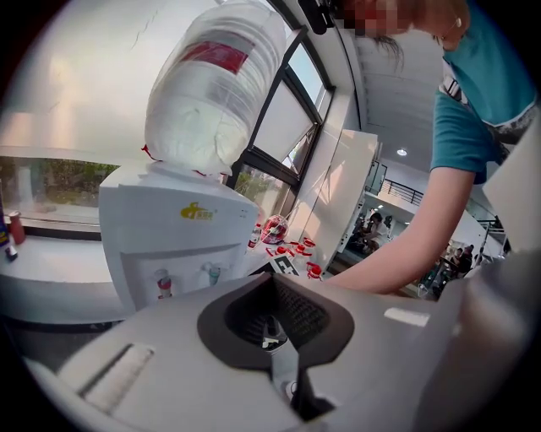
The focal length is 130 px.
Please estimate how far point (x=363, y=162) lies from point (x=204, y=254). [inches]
It's about 60 inches.

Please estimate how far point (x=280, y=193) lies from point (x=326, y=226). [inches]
It's about 28 inches.

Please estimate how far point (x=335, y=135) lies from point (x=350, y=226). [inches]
It's about 43 inches.

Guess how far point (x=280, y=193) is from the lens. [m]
The depth is 1.66 metres.

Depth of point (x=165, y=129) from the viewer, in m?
Around 0.15 metres.

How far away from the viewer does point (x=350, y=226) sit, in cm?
Point (x=350, y=226) sits about 134 centimetres away.

